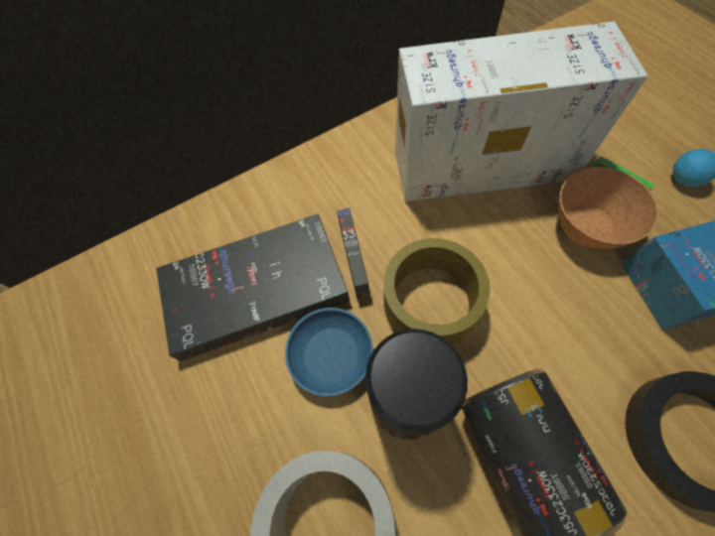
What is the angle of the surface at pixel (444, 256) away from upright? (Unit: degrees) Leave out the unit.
0
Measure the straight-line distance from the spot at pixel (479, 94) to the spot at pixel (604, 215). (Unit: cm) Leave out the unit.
21
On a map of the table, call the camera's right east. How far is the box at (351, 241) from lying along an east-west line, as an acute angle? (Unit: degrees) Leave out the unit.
78
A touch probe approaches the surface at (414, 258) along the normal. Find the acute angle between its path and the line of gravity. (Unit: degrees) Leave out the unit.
90
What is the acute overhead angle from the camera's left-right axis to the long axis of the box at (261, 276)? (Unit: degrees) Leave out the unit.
20
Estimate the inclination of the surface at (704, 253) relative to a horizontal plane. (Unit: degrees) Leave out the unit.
0
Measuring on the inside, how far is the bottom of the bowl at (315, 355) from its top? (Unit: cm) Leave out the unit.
2
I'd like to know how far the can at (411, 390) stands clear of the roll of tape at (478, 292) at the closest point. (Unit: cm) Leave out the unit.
2
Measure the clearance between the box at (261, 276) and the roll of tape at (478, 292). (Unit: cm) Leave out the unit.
3
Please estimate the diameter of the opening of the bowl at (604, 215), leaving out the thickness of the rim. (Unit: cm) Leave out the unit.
9
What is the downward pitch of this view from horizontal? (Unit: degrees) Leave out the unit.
65
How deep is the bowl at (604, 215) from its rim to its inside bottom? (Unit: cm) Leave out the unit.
4
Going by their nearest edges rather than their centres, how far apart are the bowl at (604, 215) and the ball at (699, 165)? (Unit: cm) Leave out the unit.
7
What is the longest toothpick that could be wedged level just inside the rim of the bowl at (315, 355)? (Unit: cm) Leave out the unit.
8
